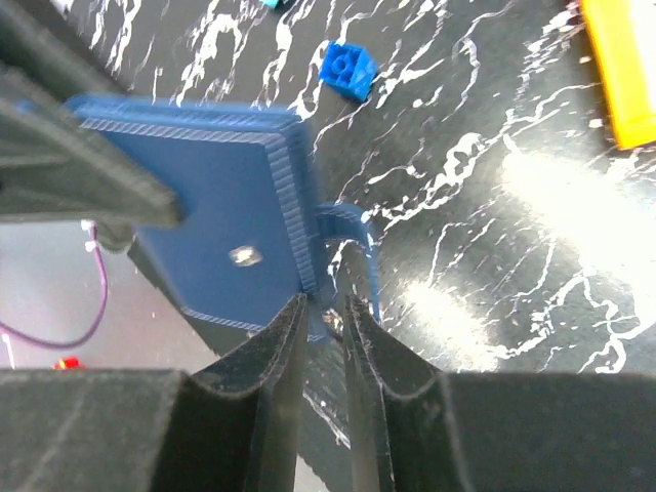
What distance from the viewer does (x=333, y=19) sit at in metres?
0.38

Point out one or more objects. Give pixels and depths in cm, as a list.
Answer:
- tiny blue cube (347, 69): 33.2 cm

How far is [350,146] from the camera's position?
376 mm

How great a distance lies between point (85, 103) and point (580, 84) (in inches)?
12.92

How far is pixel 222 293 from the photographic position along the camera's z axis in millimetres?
162

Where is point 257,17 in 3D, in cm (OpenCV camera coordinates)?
(-7.3, -24.1, 41.3)

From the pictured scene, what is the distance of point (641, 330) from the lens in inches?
11.37

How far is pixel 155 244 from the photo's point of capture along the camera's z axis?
0.15m

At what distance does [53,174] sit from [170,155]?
4.6 centimetres

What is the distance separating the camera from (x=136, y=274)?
496mm

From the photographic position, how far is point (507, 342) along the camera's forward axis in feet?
1.07

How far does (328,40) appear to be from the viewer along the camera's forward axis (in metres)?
0.38

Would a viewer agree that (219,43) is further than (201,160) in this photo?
Yes

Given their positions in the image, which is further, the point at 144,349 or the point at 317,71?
the point at 144,349

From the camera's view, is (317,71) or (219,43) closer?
(317,71)

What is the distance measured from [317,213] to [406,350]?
0.183 feet

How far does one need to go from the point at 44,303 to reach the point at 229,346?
1.094ft

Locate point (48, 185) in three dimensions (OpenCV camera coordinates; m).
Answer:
(-0.094, -0.022, 0.134)
